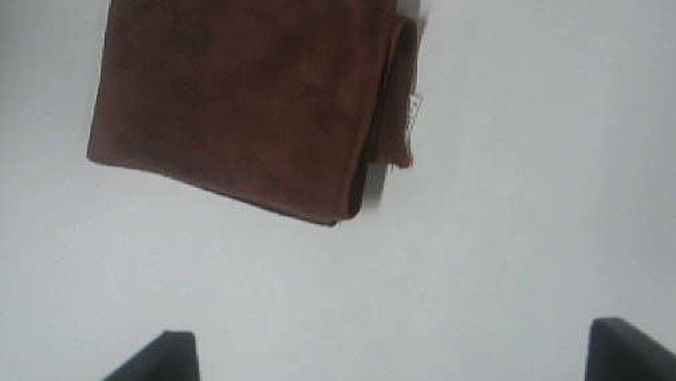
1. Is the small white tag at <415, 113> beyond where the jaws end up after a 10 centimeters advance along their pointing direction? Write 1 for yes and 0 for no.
1
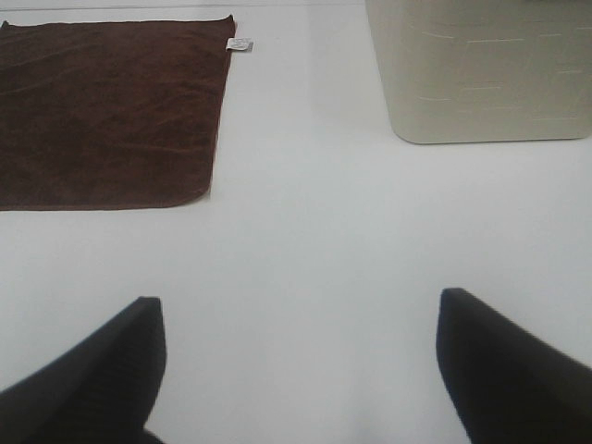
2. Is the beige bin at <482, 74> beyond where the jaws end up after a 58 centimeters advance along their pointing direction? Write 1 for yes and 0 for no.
0
